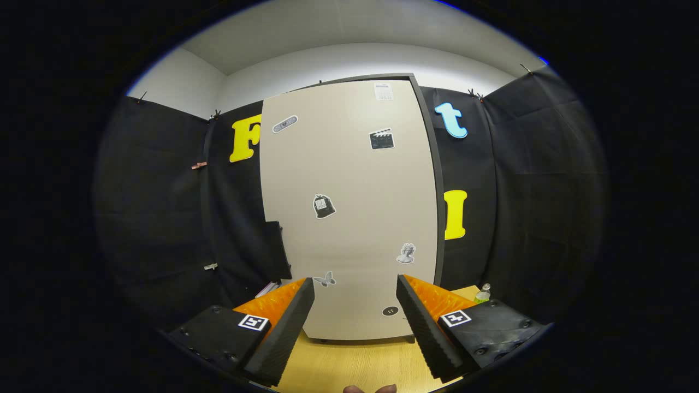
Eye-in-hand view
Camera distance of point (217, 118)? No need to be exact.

82 centimetres.

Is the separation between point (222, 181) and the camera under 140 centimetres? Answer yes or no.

Yes.

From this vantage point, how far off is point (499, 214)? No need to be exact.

82 centimetres.

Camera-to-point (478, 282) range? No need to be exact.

89 centimetres.

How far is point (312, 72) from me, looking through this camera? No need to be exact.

79 centimetres.

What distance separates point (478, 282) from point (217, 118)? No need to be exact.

221 centimetres.

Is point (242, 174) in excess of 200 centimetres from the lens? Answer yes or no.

No.

